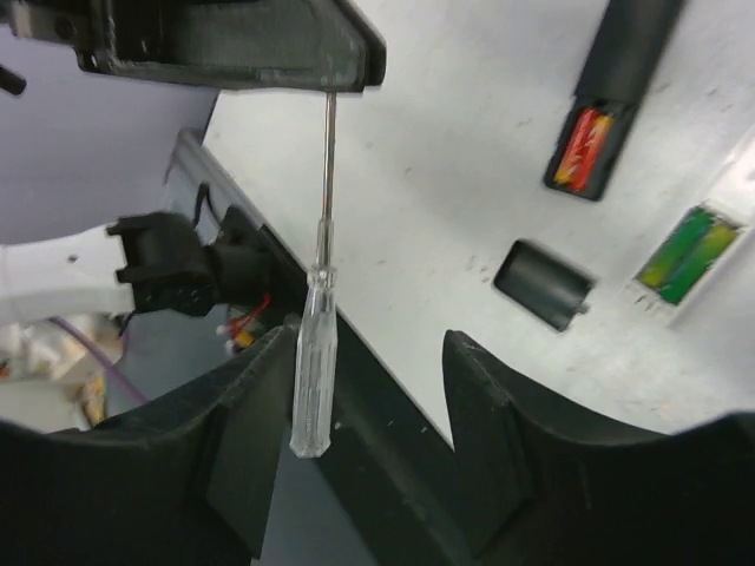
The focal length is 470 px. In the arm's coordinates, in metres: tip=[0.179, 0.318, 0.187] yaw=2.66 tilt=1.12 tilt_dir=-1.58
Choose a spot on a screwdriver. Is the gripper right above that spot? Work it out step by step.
Screwdriver: at (319, 330)
Going straight down, the gripper lands at: (577, 327)
Offset right in the picture ≈ -0.014 m
Offset up in the picture ≈ 0.003 m
Picture right, in the arm's axes = (cos(yaw), sin(yaw)) = (cos(2.66), sin(2.66)) = (-0.886, 0.463)
Picture up, in the arm's axes = (-sin(yaw), cos(yaw)) = (-0.463, -0.886)
Move = offset right * picture right + offset up * picture up = -0.014 * (-0.886, 0.463) + 0.003 * (-0.463, -0.886) = (0.011, -0.009) m
Goal = tip + move = (0.179, 0.318) + (0.011, -0.009) = (0.190, 0.309) m
Distance to move = sqrt(0.011^2 + (-0.009)^2) = 0.014 m
Lined up (within 0.02 m)? 0.014 < 0.02, so yes
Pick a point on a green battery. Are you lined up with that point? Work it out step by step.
Green battery: at (722, 235)
Going straight down, the gripper lands at: (577, 327)
Offset right in the picture ≈ 0.077 m
Offset up in the picture ≈ 0.045 m
Picture right, in the arm's axes = (cos(yaw), sin(yaw)) = (cos(2.66), sin(2.66)) = (-0.886, 0.463)
Picture up, in the arm's axes = (-sin(yaw), cos(yaw)) = (-0.463, -0.886)
Move = offset right * picture right + offset up * picture up = 0.077 * (-0.886, 0.463) + 0.045 * (-0.463, -0.886) = (-0.089, -0.004) m
Goal = tip + move = (0.179, 0.318) + (-0.089, -0.004) = (0.090, 0.314) m
Distance to move = sqrt((-0.089)^2 + (-0.004)^2) = 0.089 m
Lined up (within 0.02 m)? 0.089 >= 0.02, so no
